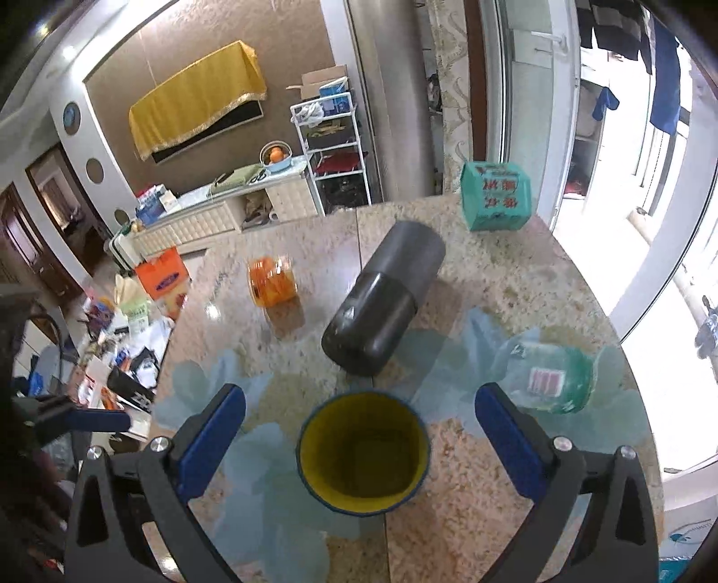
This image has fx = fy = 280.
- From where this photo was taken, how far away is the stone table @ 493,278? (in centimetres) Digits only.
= 33.6
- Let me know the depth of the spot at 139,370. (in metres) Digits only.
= 0.665
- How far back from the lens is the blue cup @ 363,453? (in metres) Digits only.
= 0.230
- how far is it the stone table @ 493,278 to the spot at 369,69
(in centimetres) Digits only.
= 135.9
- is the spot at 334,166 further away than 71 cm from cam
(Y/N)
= Y
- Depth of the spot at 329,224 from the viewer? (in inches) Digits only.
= 18.6
